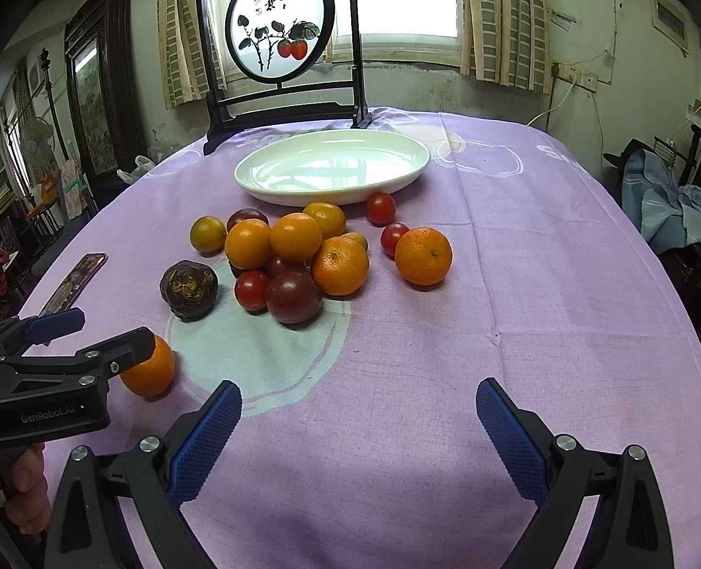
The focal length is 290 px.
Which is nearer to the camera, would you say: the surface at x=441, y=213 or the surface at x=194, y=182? surface at x=441, y=213
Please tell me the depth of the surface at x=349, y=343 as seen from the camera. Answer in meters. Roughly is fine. 0.19
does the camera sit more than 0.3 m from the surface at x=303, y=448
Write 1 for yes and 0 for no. 0
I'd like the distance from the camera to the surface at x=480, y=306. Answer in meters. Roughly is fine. 0.20
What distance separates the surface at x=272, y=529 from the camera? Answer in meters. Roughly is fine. 0.11
